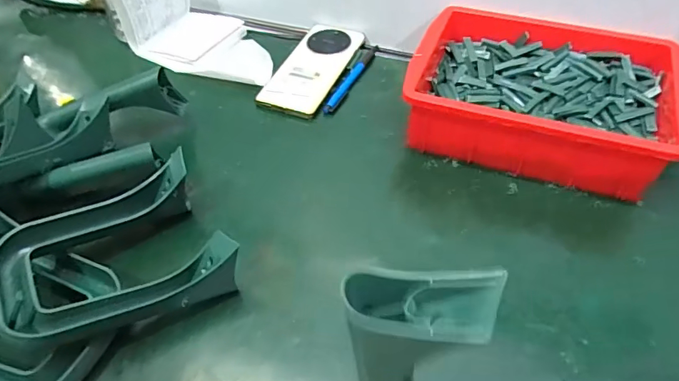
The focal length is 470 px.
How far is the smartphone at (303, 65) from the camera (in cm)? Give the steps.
Opposite edges: (338, 27), (280, 110)
Actual size across the view ≈ 12.2 cm
Apparent size = √((338 - 280)² + (110 - 27)²) = 101 px
Distance from the camera = focal length · actual size / apparent size = 470 · 12.2 / 101 = 56.8 cm
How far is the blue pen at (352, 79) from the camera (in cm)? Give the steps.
Opposite edges: (374, 45), (325, 114)
Actual size across the view ≈ 10.2 cm
Apparent size = √((374 - 325)² + (114 - 45)²) = 85 px
Distance from the camera = focal length · actual size / apparent size = 470 · 10.2 / 85 = 56.4 cm
